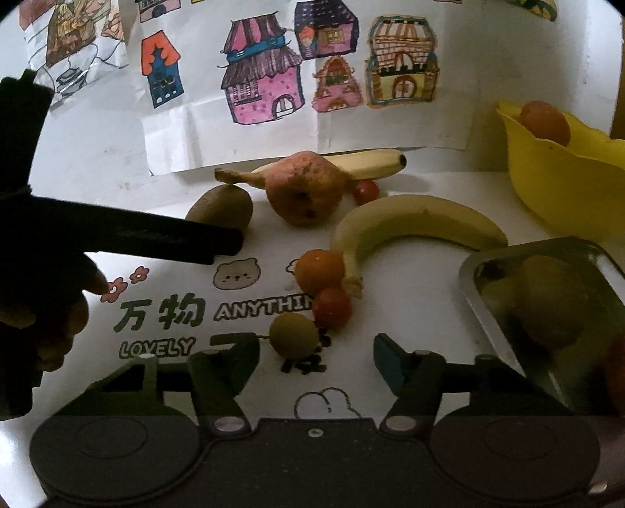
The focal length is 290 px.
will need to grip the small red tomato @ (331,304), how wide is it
2.4 centimeters.

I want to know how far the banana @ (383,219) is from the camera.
21.9 centimeters.

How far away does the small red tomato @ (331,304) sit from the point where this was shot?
17.6 centimeters.

